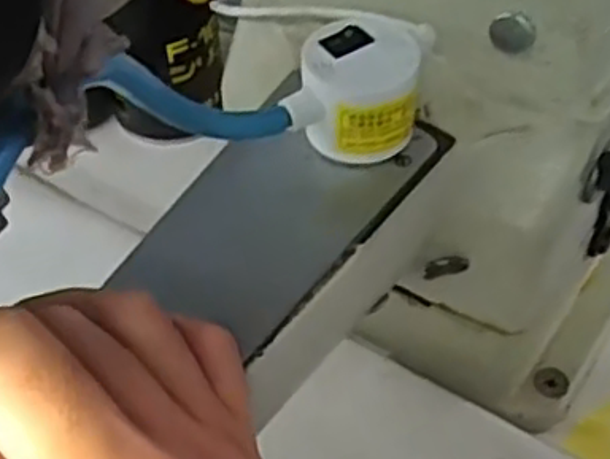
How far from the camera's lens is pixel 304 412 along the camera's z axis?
0.392m

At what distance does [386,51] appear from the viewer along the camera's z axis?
29.4 cm

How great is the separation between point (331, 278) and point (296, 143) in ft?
0.175

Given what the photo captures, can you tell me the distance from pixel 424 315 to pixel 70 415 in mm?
234

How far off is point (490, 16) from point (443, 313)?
0.424 feet

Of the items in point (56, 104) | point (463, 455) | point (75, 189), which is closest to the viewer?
point (56, 104)

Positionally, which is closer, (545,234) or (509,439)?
(545,234)

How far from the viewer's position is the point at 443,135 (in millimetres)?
317

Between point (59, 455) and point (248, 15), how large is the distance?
230mm

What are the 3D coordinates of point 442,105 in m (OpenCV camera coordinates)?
(0.047, -0.042, 0.325)

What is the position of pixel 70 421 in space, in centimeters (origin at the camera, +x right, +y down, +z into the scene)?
(-4.6, 3.8, 18.1)

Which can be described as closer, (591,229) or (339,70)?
(339,70)

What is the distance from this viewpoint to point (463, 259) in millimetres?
351

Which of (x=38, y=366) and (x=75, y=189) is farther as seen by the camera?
(x=75, y=189)

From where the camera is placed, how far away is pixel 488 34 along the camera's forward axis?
1.032 ft

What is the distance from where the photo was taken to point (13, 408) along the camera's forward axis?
183 mm

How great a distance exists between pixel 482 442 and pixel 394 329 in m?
0.061

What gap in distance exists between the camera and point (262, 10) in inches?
14.35

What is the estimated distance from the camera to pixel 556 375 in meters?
0.422

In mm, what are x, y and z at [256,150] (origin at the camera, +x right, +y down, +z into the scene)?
(-16, -26, 310)

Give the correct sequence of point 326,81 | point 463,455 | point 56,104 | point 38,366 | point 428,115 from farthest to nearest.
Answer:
point 463,455 > point 428,115 > point 326,81 > point 38,366 > point 56,104

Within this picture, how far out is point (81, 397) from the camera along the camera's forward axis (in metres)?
0.185

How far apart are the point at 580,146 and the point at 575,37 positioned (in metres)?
0.039
